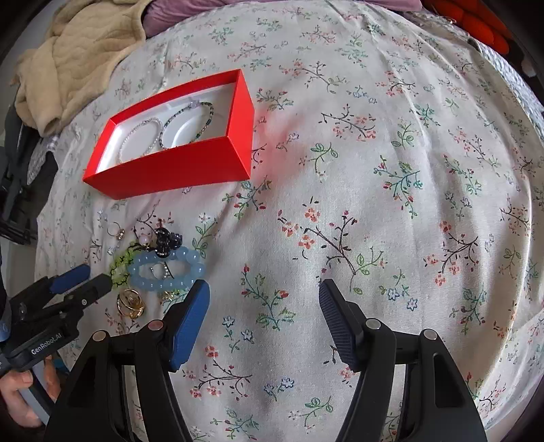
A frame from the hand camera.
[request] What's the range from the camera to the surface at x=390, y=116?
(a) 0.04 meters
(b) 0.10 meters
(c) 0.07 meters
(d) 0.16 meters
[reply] d
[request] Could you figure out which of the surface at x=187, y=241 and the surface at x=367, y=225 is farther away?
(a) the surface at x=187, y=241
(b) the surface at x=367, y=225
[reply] a
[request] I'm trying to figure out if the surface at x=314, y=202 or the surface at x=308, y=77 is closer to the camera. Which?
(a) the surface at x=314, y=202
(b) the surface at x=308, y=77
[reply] a
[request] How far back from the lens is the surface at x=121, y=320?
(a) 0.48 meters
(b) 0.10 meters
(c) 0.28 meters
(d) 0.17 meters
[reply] d
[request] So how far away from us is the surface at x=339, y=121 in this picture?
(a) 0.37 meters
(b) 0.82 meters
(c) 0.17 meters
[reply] c
